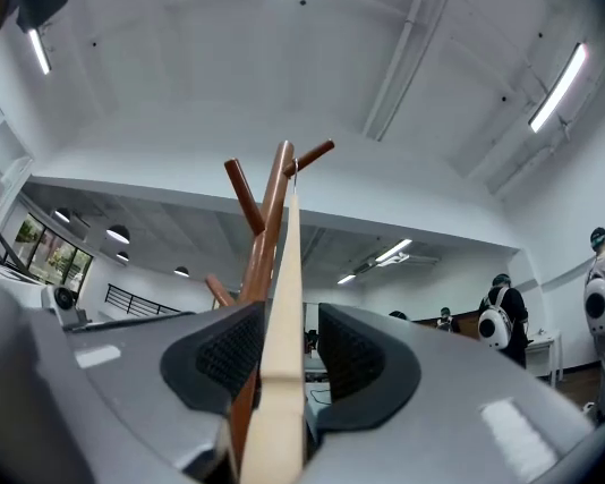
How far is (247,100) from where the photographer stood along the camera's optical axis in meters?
1.563

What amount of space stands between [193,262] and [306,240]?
4616 millimetres

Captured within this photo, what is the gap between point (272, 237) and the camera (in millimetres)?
200

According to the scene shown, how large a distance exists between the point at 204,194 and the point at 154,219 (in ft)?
16.899

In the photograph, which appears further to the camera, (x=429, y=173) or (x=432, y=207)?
(x=429, y=173)

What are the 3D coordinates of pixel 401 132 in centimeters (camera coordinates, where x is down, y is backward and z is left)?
(-133.8, -172.6, -128.0)

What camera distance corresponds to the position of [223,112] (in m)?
1.557

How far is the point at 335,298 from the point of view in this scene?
6.450 m

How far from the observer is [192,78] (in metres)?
1.224

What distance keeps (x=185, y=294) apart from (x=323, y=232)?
558.9 centimetres

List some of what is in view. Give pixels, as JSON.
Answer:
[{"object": "pale wooden clothes hanger", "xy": [283, 388]}]

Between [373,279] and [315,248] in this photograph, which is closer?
[315,248]

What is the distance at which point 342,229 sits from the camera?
140.7 centimetres

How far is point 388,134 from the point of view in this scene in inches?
69.79

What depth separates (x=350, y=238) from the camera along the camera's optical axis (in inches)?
168.56

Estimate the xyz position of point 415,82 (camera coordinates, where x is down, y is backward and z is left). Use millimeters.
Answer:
(-1617, -1154, -1238)

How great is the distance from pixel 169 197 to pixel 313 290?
19.362 feet

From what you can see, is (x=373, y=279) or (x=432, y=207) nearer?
(x=432, y=207)
